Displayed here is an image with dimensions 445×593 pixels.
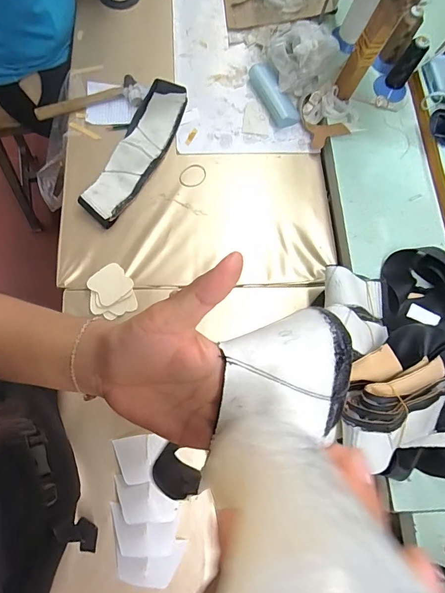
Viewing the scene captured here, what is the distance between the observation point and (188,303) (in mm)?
194

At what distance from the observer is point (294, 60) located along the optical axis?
2.547ft

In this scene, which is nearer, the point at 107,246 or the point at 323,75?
the point at 107,246

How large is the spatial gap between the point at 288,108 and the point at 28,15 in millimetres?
555

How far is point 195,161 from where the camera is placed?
0.753 metres

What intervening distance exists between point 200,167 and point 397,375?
0.519 m

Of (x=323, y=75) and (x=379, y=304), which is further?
(x=323, y=75)

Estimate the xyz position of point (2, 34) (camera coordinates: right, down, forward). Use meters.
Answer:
(-0.462, -0.548, 0.743)

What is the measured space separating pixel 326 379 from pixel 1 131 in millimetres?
1125

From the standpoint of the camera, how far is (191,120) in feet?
2.538

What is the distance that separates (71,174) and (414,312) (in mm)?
704

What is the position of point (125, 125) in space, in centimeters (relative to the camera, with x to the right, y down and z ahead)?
(-20.3, -35.3, 75.1)

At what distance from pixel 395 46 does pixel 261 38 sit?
281mm

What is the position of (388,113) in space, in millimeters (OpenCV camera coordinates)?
(344, -384, 813)

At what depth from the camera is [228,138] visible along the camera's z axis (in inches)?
30.62

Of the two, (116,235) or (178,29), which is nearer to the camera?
(116,235)

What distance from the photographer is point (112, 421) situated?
59.4 centimetres

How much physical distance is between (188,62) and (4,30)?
385mm

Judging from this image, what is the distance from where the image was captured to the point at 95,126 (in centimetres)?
75.1

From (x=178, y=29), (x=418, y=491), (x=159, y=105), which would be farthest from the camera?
(x=178, y=29)

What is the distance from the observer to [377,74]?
83.2 cm

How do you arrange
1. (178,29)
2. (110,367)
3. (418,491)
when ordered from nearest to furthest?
(110,367)
(418,491)
(178,29)

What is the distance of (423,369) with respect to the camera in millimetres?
553
